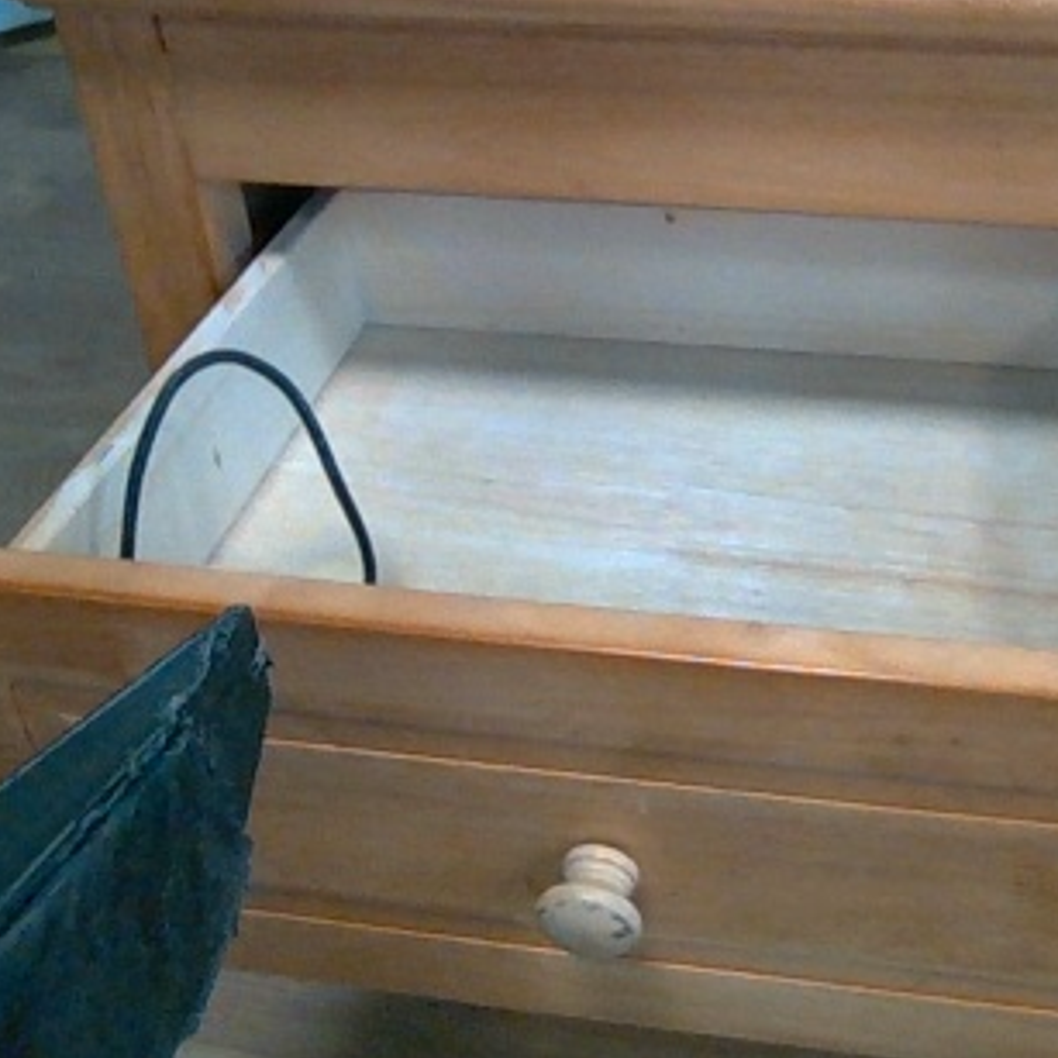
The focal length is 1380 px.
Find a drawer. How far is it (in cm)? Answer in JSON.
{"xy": [842, 566], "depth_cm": 46.9}
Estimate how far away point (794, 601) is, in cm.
45.6
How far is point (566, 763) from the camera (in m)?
0.32
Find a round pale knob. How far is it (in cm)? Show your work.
Pixel: (591, 911)
Edge pixels: (589, 846), (589, 956)
Size in the image = 956 - 846 = 110 px
True size ≈ 2.4 cm
Distance from the camera = focal length · true size / size in the image = 1380 · 2.4 / 110 = 30.1 cm
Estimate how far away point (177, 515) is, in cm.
44.1
